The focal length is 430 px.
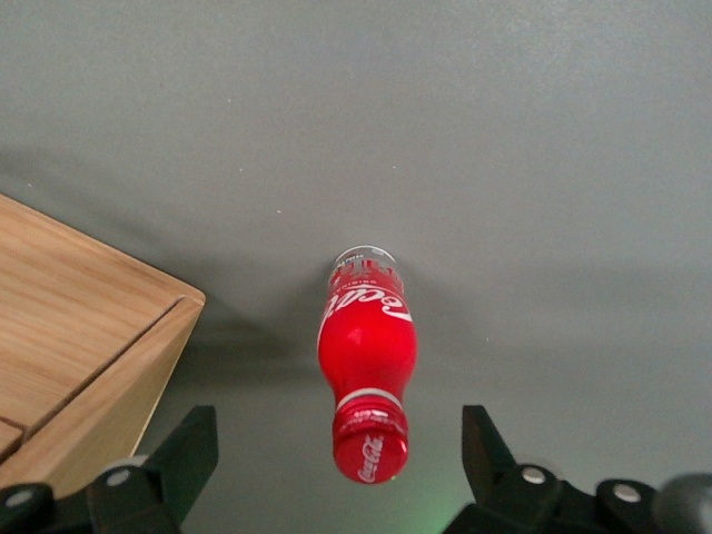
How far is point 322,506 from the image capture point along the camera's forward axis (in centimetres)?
39.5

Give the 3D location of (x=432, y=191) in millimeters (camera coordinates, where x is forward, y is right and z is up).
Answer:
(305, 50, 54)

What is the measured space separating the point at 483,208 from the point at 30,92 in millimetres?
316

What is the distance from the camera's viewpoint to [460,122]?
291 millimetres

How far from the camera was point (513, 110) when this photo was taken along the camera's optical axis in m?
0.29

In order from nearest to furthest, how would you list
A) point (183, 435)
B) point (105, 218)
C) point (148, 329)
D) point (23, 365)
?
point (183, 435)
point (23, 365)
point (148, 329)
point (105, 218)

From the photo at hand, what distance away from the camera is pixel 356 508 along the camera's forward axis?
1.302 feet

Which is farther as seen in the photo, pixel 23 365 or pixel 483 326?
pixel 483 326

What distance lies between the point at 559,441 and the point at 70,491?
0.36 m

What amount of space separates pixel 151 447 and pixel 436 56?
0.39 m

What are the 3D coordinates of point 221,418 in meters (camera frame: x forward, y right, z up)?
(0.362, -0.118, -0.129)

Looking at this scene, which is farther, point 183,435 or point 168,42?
point 168,42

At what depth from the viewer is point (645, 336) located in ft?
1.14

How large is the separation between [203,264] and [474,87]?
229mm

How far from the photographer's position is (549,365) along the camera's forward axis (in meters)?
0.35

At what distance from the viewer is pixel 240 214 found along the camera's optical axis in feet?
1.01

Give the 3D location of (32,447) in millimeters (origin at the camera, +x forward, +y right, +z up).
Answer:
(156, -121, -66)

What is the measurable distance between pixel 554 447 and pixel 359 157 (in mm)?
305

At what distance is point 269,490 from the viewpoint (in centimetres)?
38.7

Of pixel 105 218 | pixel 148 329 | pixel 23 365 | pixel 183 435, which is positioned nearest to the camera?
pixel 183 435

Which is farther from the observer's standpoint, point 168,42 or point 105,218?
point 105,218

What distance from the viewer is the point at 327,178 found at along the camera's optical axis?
30.1 centimetres

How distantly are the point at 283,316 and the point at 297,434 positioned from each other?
11.2 cm
